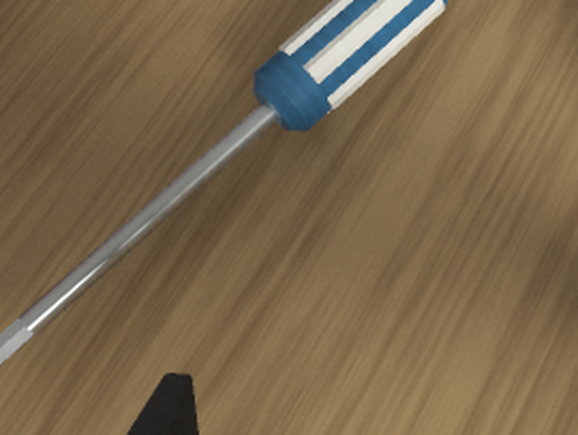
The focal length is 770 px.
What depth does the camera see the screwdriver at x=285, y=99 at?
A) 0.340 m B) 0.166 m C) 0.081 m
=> B
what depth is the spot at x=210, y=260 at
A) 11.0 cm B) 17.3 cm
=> B
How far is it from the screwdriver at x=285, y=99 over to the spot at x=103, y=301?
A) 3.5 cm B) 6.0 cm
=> B
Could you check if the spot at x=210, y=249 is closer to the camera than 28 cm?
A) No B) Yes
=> B
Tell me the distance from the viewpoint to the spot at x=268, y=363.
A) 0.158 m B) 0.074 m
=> A
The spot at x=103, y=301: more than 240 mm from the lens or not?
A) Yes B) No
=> B
